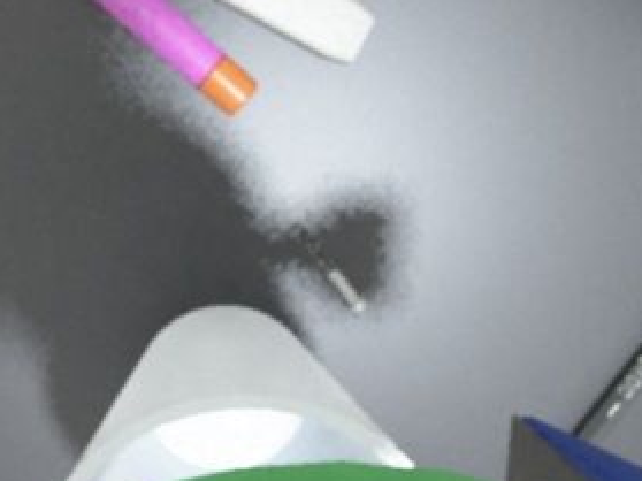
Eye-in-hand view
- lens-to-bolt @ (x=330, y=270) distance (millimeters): 231
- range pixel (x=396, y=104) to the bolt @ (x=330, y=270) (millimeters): 53
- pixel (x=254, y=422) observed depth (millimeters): 238
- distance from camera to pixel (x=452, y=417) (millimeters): 253
